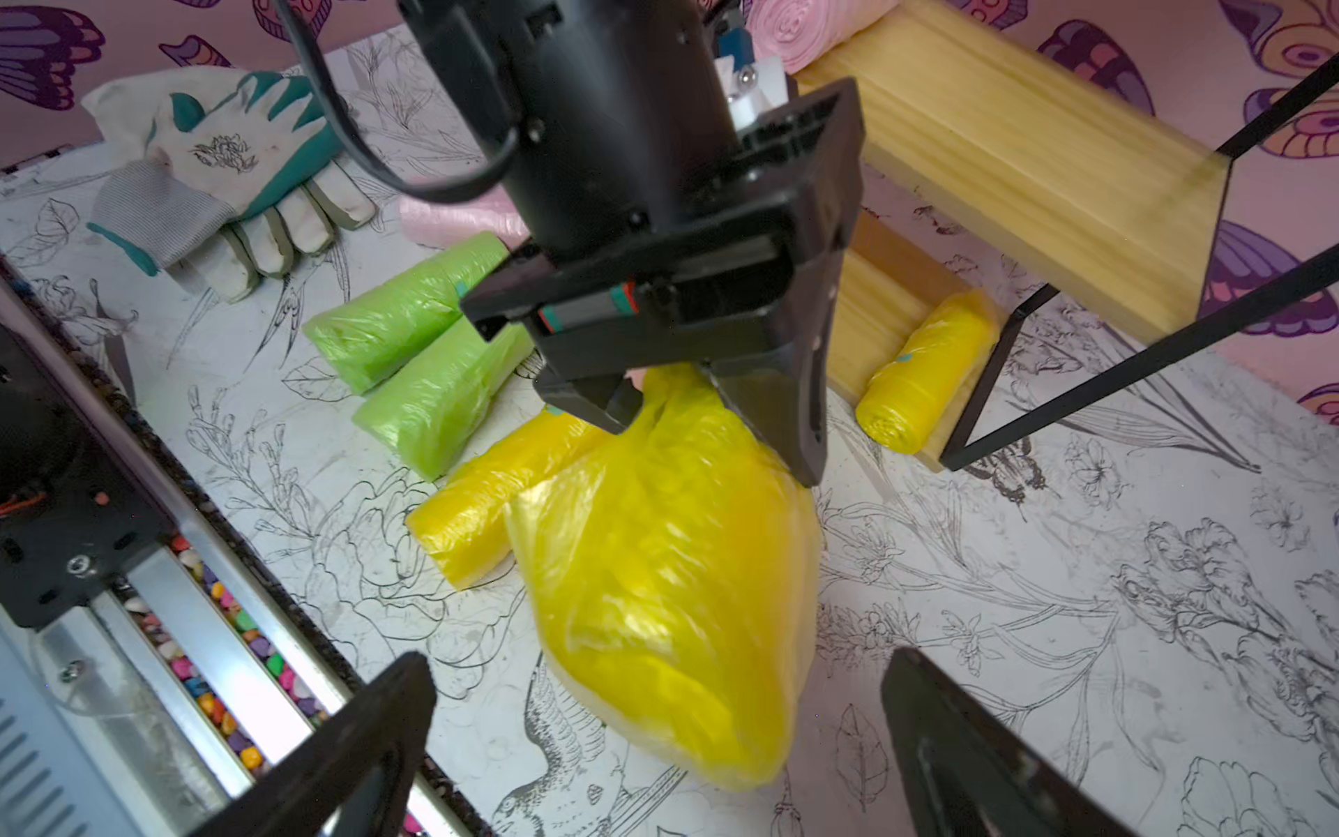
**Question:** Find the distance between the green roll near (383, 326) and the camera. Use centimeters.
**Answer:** around 31.1cm

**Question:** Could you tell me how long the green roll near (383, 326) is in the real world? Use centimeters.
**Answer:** around 13.8cm

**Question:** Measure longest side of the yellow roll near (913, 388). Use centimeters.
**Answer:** around 15.2cm

